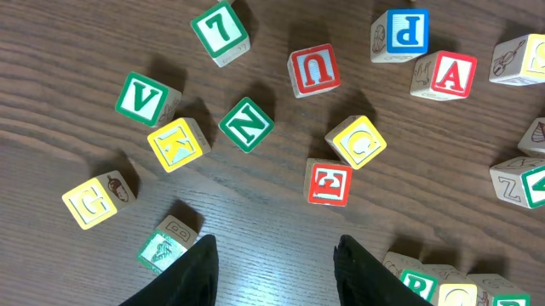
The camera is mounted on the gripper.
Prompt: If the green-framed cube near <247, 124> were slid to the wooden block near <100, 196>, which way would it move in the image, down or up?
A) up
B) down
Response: B

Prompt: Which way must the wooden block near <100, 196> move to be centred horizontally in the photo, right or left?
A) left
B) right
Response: B

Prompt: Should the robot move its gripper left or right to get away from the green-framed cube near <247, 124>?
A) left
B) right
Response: B

